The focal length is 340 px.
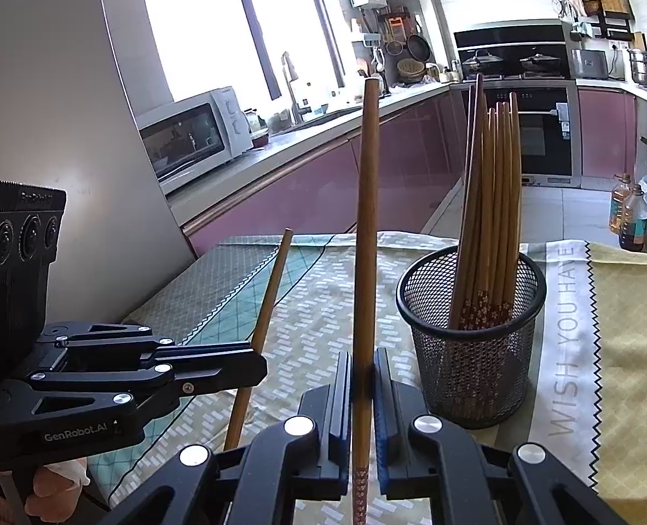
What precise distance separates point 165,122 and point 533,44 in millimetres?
2377

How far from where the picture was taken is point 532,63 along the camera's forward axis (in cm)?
161.5

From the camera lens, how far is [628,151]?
1.396 m

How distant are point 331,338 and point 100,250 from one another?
43.6 centimetres

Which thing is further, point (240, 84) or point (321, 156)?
point (240, 84)

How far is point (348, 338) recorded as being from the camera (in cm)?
31.3

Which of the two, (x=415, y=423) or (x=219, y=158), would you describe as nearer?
(x=415, y=423)

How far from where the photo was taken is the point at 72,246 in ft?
1.457

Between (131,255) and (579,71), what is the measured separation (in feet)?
8.305

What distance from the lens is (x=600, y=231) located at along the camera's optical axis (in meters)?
1.361

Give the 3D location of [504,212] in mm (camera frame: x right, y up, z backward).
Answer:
(112, 33, -186)

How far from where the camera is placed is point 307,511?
0.577ft

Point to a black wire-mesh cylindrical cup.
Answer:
[471, 337]

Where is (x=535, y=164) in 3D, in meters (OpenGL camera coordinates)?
(1.448, 0.705, -1.926)

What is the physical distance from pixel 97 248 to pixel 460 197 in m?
2.184

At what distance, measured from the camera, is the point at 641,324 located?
0.611 feet

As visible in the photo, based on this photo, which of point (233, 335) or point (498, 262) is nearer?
point (498, 262)

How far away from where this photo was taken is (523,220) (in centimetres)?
170.1
